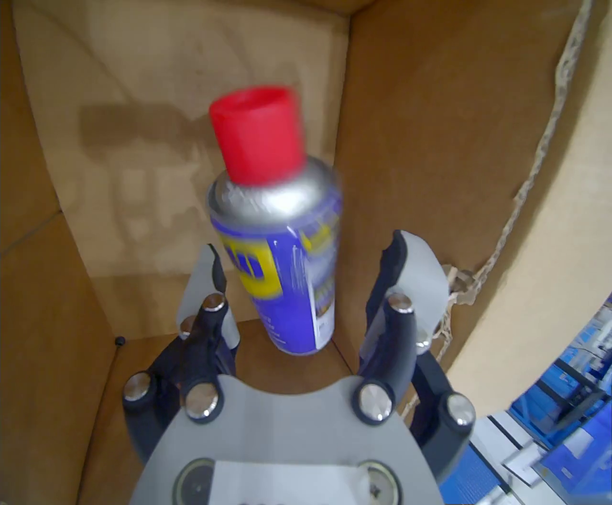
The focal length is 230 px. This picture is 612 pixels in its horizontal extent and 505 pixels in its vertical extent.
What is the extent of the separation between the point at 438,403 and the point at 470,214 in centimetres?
8.3

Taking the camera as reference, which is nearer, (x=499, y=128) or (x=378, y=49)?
(x=499, y=128)

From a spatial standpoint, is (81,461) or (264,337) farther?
(264,337)

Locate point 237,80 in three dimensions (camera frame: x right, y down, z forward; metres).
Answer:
(-0.045, -0.117, 0.154)

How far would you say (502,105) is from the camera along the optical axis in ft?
0.28

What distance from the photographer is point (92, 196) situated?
0.517ft

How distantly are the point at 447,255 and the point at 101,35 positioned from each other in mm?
236

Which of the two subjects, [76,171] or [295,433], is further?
[76,171]

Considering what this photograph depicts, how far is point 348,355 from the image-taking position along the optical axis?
223 millimetres

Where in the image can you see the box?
(430, 119)

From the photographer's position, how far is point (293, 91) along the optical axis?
0.555ft

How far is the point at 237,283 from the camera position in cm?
23.1

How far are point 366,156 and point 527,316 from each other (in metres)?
0.14

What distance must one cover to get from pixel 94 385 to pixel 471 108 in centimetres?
31.2

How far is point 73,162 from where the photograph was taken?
144mm

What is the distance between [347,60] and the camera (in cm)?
17.2

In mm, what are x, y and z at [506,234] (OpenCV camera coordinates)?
(87, -5, 92)

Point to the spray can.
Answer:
(278, 249)

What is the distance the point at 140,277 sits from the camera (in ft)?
0.65
